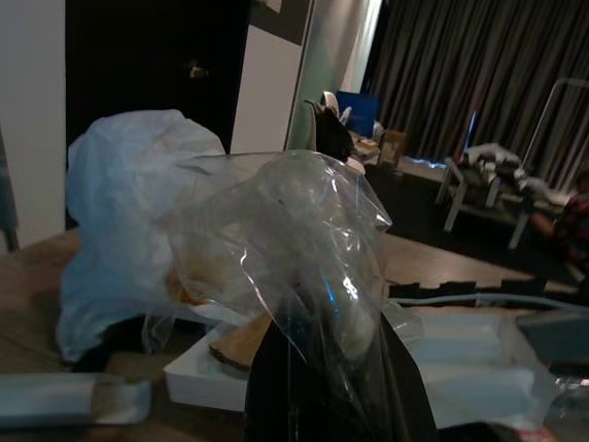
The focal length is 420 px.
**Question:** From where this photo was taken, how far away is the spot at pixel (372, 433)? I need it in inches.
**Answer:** I'd estimate 2.7 inches.

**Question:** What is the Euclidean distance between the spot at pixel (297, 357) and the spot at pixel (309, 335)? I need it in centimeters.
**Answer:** Estimated: 0.4 centimeters.

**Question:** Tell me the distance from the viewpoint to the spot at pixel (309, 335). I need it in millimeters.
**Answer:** Around 75 millimeters.

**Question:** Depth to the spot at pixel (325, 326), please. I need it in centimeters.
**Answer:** Somewhere near 7.5 centimeters.

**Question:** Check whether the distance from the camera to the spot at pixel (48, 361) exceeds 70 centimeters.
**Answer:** no

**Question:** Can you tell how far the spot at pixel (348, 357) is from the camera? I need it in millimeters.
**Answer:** About 73 millimeters.

